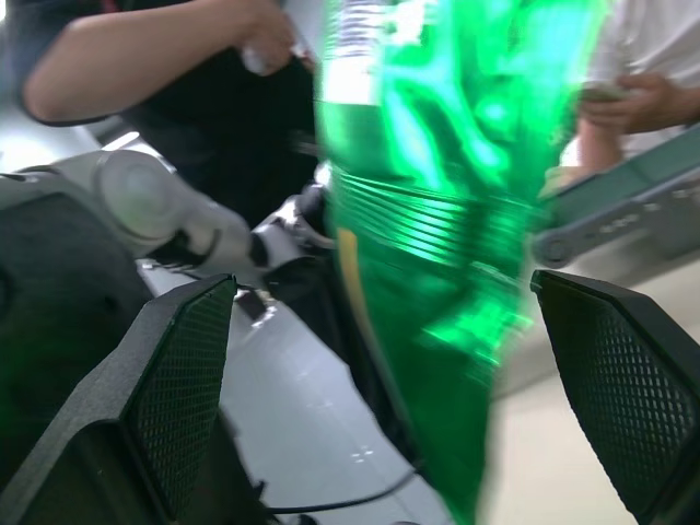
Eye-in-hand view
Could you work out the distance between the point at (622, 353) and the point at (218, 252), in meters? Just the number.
0.320
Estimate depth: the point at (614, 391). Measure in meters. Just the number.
0.073
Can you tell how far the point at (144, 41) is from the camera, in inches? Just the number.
19.6
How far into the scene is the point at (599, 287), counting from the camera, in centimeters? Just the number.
8.2
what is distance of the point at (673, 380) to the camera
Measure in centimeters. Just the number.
6.1
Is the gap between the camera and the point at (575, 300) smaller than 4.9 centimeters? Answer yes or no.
no
